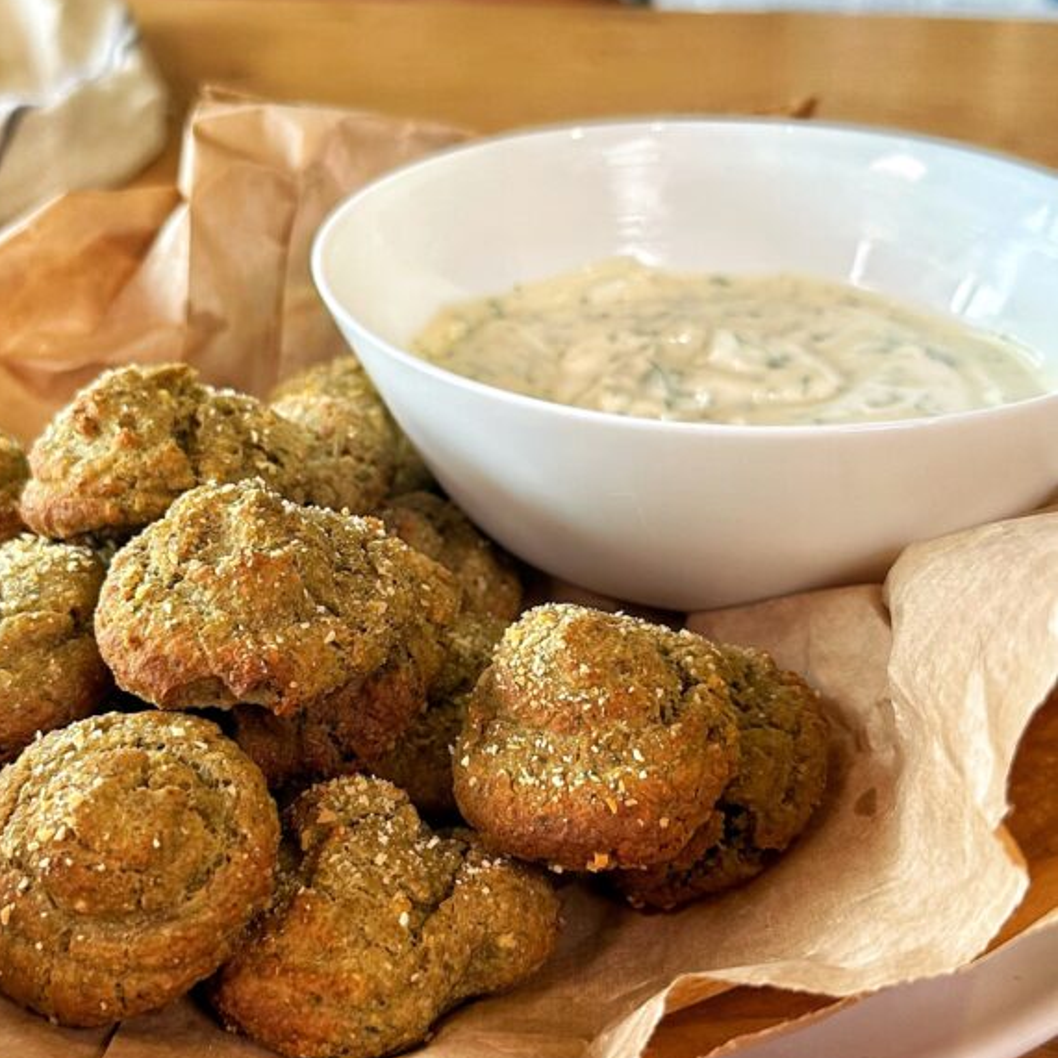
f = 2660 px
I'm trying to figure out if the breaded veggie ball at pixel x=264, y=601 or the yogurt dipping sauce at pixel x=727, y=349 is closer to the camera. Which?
The nearer one is the breaded veggie ball.
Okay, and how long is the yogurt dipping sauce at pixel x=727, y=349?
It's 10.6cm long.
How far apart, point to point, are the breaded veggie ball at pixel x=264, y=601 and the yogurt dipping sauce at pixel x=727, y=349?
Roughly 10.9cm.
